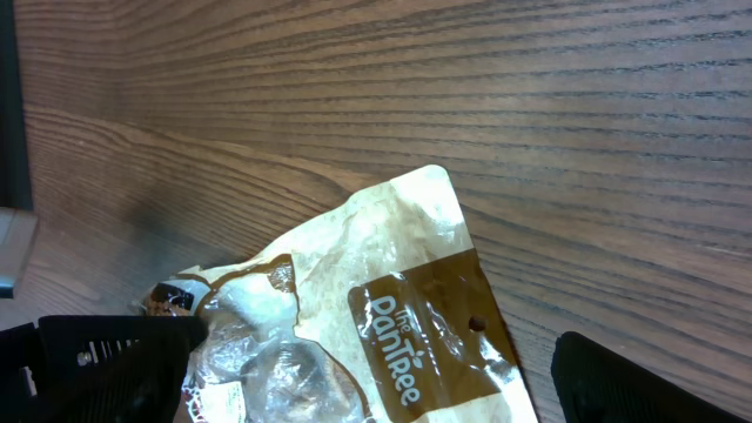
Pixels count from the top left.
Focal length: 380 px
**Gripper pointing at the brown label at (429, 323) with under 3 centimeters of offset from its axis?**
no

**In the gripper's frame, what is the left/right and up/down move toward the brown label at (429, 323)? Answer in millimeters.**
right by 27 millimeters, down by 57 millimeters

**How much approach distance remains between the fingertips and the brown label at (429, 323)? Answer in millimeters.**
approximately 75 millimeters

